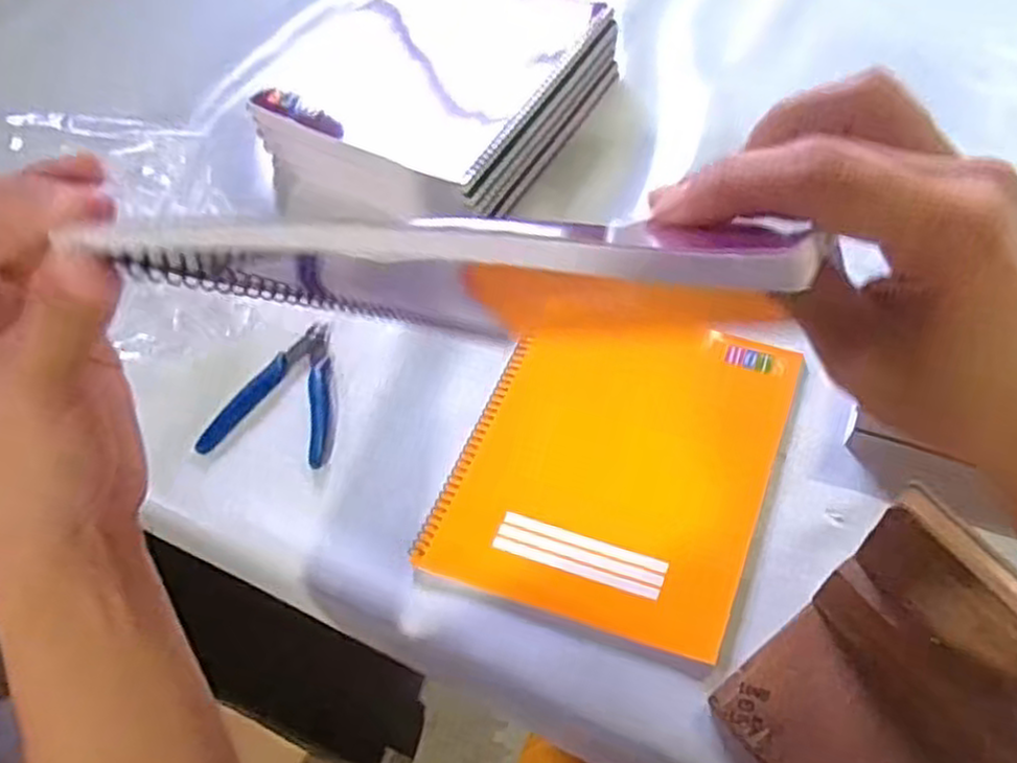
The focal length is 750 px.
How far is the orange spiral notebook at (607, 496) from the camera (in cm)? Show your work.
Edges: (686, 327), (592, 632)
Real size ≈ 21.8 cm
Size in pixels = √((686 − 592)² + (632 − 327)²) = 319 px
Distance = focal length × real size / size in pixels = 750 × 21.8 / 319 = 51.3 cm
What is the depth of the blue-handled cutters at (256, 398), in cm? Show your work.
Edges: (317, 325), (317, 473)
Real size ≈ 10.6 cm
Size in pixels = 473 − 325 = 148 px
Distance = focal length × real size / size in pixels = 750 × 10.6 / 148 = 53.7 cm
